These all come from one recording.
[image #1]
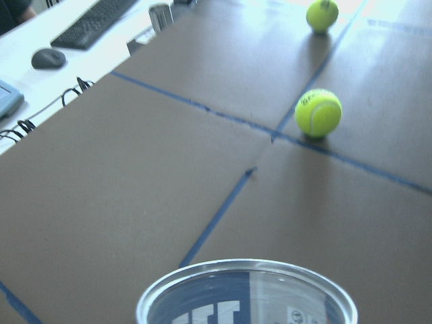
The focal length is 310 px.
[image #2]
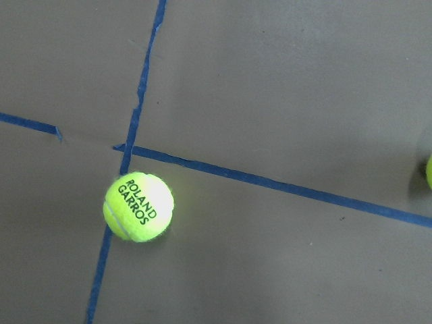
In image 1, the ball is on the right.
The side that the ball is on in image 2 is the left.
